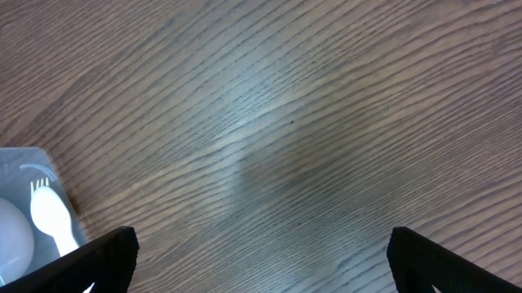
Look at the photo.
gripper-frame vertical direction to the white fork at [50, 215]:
down
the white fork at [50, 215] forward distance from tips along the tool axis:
13.1 cm
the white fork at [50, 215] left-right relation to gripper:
left
